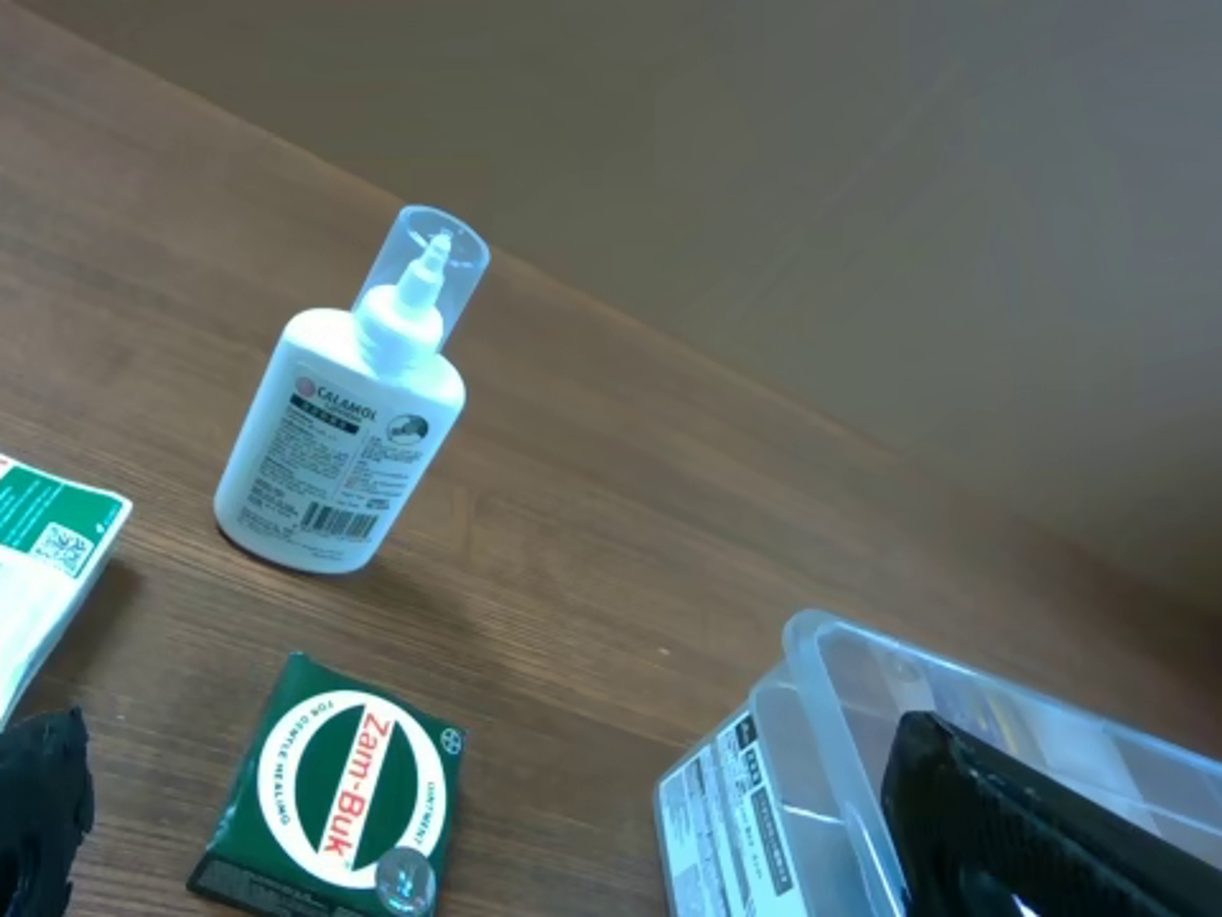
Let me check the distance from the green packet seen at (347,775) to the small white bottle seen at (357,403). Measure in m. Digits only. 0.110
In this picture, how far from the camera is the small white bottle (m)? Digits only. 0.259
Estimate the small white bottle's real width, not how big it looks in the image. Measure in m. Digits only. 0.060
